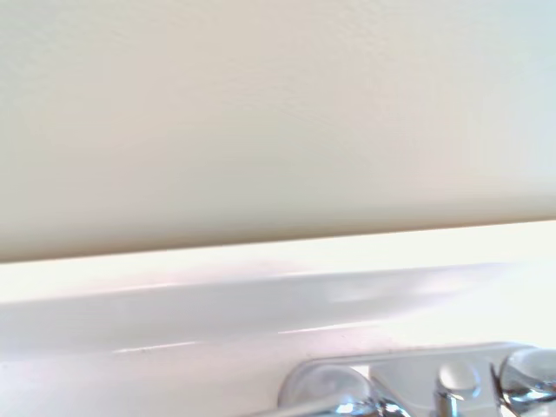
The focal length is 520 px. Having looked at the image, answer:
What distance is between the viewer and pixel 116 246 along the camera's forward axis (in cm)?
32.9

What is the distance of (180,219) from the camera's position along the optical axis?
0.326 meters

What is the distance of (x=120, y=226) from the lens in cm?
32.2

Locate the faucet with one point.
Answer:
(416,387)

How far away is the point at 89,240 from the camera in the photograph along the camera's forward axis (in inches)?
12.75

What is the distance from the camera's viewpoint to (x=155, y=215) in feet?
1.055

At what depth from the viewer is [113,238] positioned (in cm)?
32.6

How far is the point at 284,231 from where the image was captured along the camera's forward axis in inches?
13.51

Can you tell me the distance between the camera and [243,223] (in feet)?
1.100
